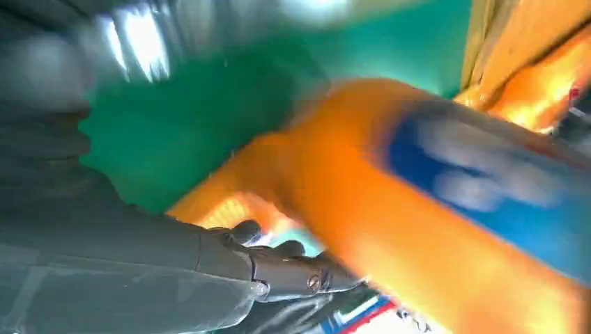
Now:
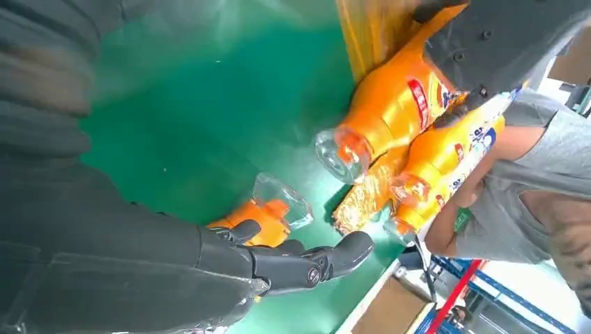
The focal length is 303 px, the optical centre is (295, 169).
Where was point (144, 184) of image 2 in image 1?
[201, 77]
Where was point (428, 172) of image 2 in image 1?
[521, 117]
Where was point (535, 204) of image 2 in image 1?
out of view
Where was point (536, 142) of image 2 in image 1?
out of view
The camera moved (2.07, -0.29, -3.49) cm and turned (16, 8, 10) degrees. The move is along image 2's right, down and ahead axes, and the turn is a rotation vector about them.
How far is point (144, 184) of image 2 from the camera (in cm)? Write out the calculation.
Same point in image 1: (201, 77)
Lens distortion: small
Corrected for the turn = (201, 77) rotated by (-16, -8, -10) degrees = (149, 183)
Shift in x = 149 - 144 = 5 px, too small to triangulate
Depth by eye ≈ 21.3 cm
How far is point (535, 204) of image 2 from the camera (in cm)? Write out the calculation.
Same point in image 1: out of view, so can't triangulate
Depth by eye ≈ 69.7 cm
